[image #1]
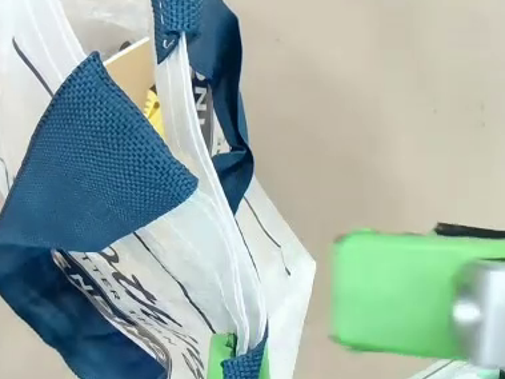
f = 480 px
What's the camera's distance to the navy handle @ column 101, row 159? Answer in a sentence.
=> The navy handle @ column 101, row 159 sits about 113 millimeters away.
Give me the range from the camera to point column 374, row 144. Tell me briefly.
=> Depth: 480 millimeters.
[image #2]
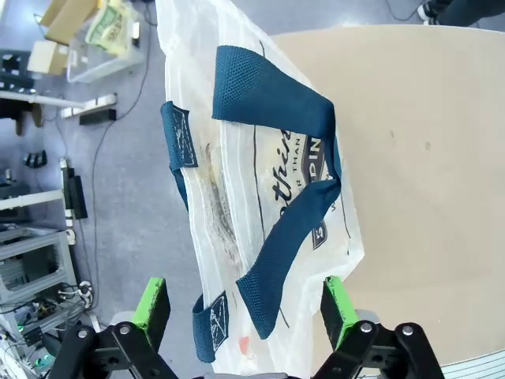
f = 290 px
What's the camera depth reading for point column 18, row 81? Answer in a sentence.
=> I'd estimate 1508 millimeters.
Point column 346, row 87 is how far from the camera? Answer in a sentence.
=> I'd estimate 376 millimeters.
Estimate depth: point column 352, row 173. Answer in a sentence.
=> Point column 352, row 173 sits about 392 millimeters away.
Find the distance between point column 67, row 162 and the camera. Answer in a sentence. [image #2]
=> Its depth is about 1712 millimeters.
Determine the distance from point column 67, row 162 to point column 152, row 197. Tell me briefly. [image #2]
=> Roughly 778 millimeters.
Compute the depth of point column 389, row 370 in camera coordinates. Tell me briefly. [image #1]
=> 517 millimeters, roughly.
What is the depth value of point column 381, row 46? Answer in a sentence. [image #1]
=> I'd say 477 millimeters.
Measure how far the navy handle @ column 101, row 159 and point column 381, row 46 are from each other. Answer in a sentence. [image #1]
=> I get 426 millimeters.
